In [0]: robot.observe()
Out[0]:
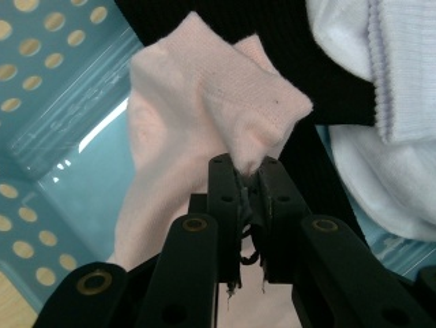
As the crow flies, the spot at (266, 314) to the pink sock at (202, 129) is 104 mm.
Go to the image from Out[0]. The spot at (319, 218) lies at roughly 76 mm from the camera.
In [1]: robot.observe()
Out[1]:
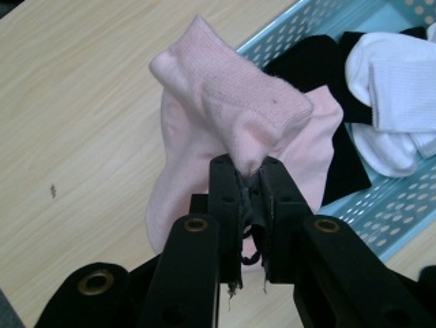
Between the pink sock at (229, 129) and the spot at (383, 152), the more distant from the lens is the spot at (383, 152).
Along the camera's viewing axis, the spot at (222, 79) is 117 mm out.
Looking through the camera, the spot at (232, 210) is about 81 mm away.
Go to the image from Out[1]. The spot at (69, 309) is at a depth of 51 mm.
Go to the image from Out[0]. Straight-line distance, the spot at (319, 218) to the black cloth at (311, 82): 69 mm.
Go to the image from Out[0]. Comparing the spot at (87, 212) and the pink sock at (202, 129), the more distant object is the spot at (87, 212).
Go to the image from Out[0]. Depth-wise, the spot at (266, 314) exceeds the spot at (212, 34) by 46 mm.
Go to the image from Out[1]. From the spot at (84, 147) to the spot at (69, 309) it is 320 mm.
